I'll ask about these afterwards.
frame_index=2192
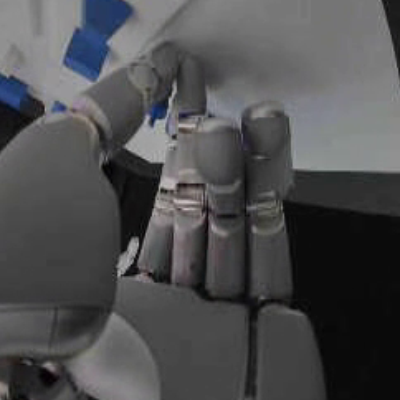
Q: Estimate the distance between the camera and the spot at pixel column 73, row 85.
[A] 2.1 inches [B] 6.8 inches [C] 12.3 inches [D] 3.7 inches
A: B
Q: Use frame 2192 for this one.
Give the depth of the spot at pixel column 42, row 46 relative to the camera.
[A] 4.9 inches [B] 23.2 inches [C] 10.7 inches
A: A
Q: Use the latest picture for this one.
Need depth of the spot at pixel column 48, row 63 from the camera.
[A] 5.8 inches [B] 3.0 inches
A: A
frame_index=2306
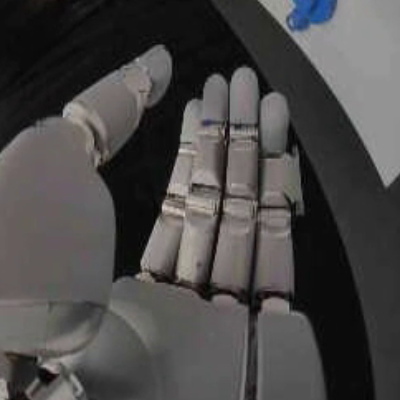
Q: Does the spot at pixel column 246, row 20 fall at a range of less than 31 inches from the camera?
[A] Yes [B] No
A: A
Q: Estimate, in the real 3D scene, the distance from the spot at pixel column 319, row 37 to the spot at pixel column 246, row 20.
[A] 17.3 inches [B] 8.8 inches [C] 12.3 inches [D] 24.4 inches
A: B
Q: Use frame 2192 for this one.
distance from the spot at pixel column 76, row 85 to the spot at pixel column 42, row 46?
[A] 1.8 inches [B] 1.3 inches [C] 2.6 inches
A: A
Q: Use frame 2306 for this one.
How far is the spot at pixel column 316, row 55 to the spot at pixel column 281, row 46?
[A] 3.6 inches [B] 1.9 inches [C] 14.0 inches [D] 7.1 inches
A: A
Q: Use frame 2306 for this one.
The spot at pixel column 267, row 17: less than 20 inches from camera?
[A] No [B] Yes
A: B
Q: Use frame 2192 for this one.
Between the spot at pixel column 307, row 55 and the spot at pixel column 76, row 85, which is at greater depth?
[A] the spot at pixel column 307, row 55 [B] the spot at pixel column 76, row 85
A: B
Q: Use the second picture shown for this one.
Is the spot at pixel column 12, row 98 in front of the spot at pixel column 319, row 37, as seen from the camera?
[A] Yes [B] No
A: B
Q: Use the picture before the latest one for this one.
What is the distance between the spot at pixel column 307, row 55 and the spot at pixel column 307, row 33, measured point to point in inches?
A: 0.4 inches
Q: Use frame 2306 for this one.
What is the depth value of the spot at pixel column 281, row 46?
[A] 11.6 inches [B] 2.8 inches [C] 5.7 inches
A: A
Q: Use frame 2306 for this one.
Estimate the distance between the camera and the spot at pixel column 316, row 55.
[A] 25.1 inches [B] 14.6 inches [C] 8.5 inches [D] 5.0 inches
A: C
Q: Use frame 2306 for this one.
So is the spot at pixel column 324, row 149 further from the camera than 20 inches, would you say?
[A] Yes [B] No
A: B
